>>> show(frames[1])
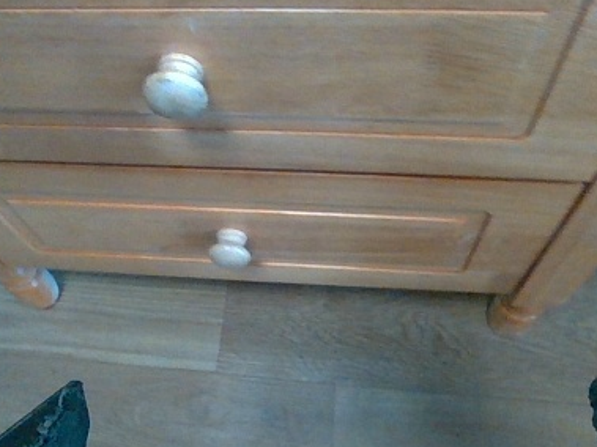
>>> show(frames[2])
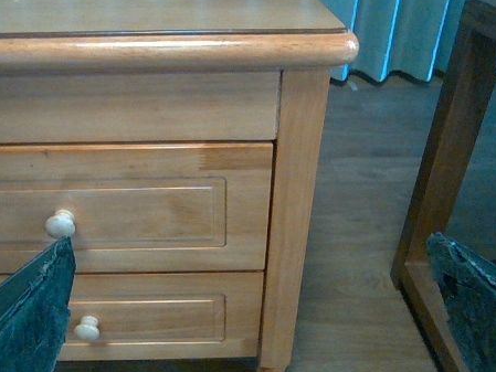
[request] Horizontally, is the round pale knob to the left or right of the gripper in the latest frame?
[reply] left
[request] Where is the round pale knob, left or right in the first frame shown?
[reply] left
